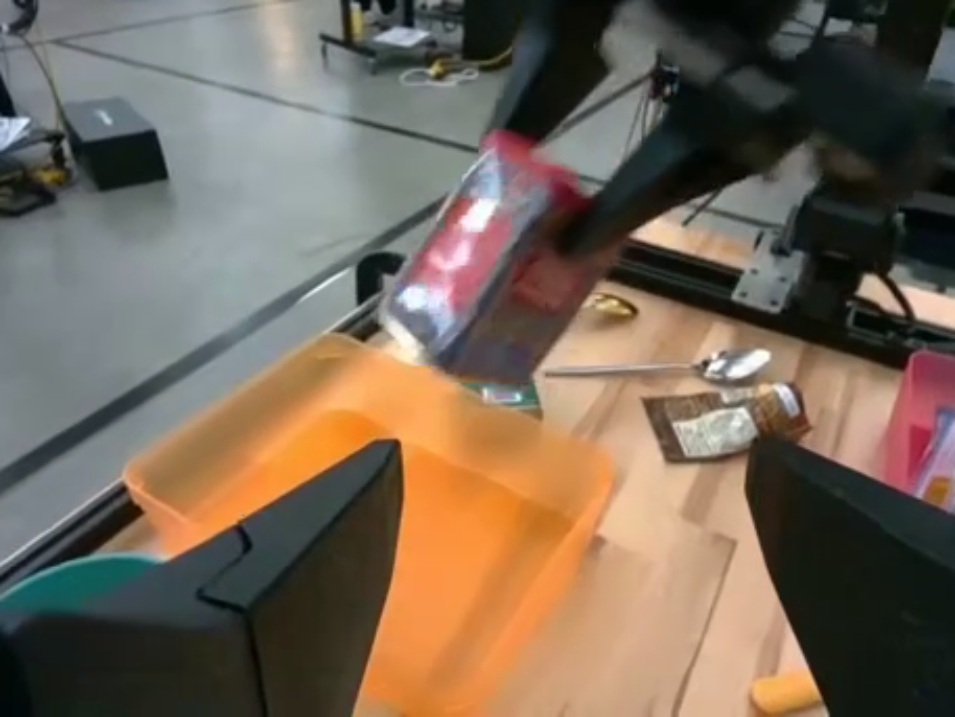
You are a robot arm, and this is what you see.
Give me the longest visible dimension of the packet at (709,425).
12.1 cm

